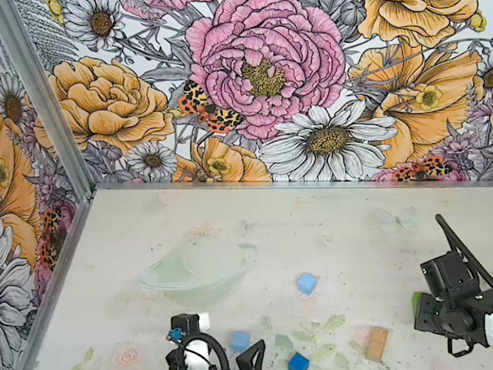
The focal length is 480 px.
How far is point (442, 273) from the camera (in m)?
0.728
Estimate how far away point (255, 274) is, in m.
1.067
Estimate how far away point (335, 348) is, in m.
0.951
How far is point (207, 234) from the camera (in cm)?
113.8
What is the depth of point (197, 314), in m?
0.647
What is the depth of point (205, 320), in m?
0.656
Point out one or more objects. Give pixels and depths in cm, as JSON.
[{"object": "dark blue cube", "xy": [297, 364], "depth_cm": 91.3}]
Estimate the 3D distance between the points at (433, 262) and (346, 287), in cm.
33.1
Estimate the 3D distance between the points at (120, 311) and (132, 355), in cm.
11.1
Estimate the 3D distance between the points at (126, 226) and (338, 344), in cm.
58.5
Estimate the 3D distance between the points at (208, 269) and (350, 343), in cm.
35.8
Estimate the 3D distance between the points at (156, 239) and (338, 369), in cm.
52.0
